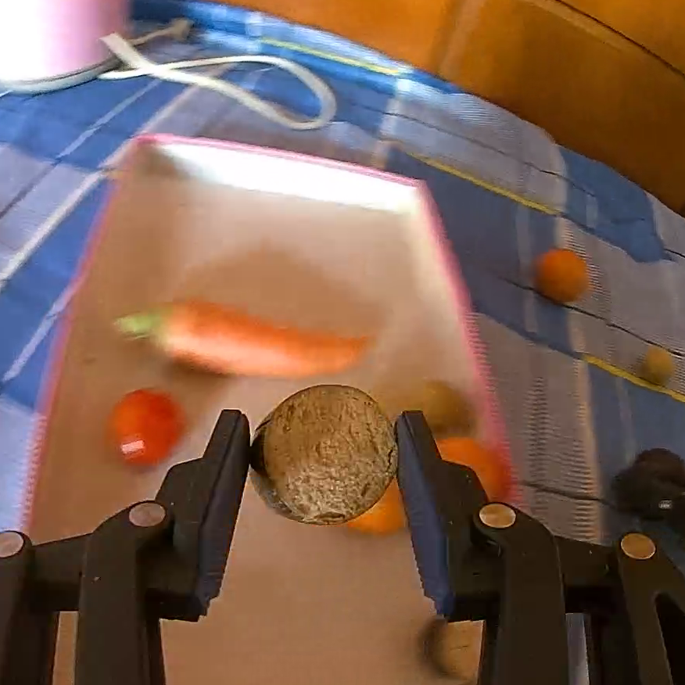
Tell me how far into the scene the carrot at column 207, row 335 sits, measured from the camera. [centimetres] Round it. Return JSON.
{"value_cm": 20}
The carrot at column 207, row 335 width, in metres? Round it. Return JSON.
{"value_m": 0.03}
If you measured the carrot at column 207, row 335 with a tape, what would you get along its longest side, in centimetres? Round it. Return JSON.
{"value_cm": 10}
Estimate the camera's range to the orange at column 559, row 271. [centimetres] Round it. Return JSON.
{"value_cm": 31}
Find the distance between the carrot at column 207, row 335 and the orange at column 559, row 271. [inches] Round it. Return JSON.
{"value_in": 10}
